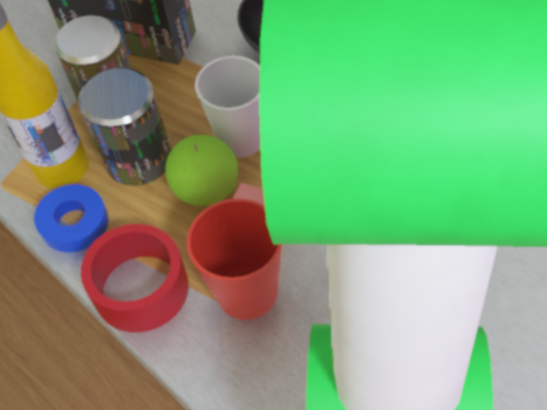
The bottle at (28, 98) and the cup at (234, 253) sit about 241 mm from each other.
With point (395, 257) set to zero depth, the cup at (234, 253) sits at 507 mm.
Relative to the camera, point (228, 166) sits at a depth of 902 mm.
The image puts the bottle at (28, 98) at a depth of 855 mm.
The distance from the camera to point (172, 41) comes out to 1022 mm.
